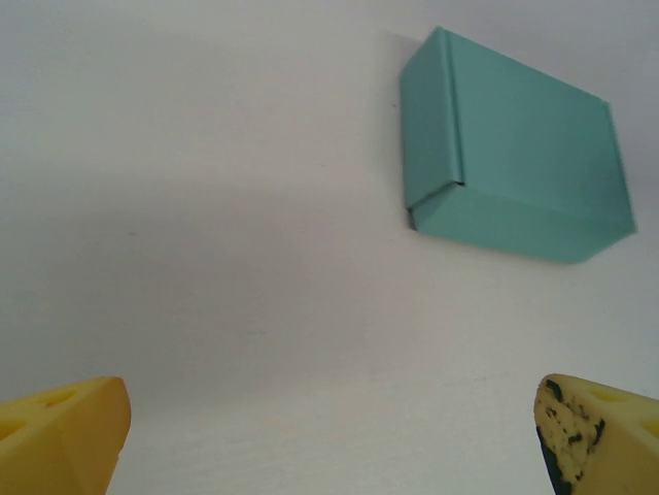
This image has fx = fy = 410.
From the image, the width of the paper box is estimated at 6 inches.
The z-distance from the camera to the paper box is 8 inches.
